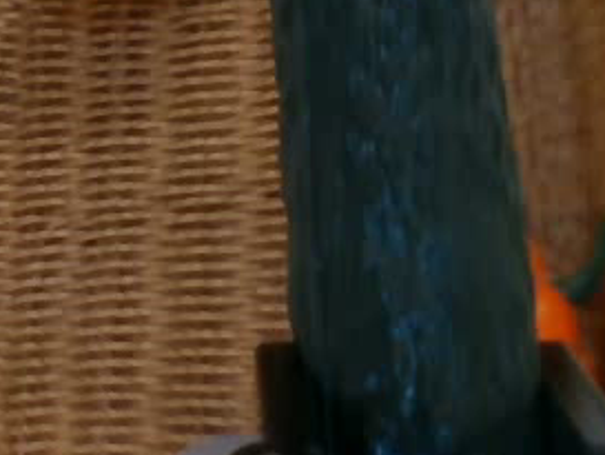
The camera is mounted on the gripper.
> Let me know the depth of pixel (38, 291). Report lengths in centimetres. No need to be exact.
41 centimetres.
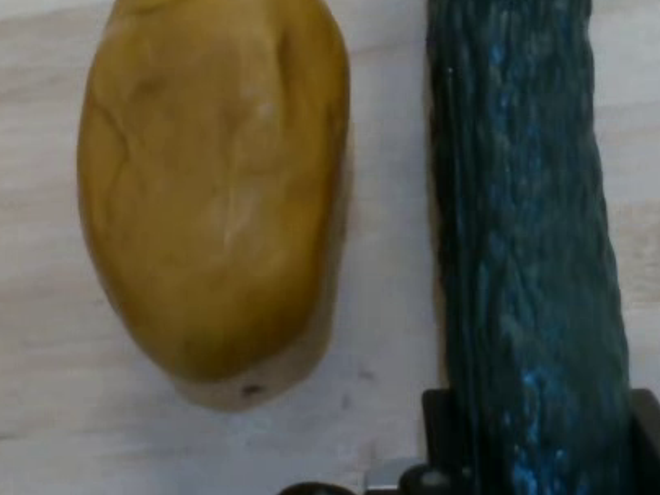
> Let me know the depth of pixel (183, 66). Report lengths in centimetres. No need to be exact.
19 centimetres.
